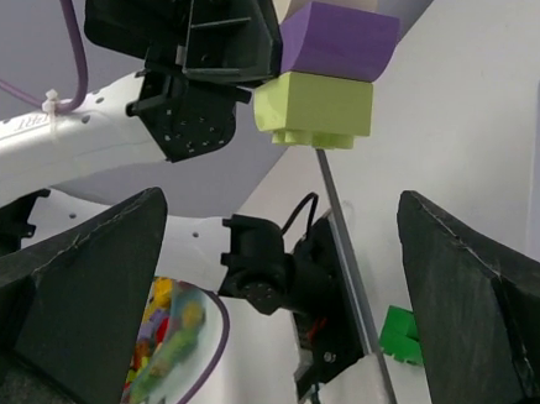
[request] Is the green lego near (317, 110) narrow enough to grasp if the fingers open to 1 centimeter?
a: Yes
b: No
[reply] b
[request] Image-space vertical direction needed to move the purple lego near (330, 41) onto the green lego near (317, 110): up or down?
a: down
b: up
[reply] a
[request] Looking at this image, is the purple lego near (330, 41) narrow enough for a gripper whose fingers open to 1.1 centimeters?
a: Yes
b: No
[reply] b
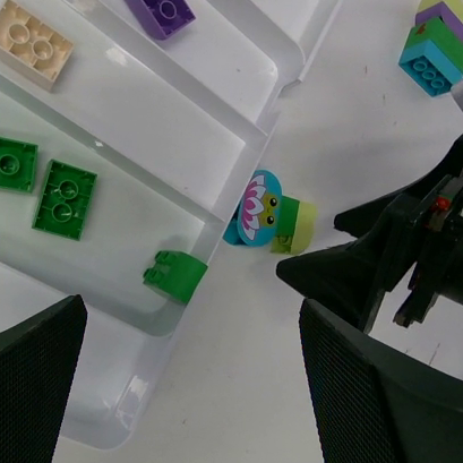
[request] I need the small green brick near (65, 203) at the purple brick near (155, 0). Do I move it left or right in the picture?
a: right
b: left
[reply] a
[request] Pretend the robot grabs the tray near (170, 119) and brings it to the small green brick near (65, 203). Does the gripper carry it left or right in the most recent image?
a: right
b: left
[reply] b
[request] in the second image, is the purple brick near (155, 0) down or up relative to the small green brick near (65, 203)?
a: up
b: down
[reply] a
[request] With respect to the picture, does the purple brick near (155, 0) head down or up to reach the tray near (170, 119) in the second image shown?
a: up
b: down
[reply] b
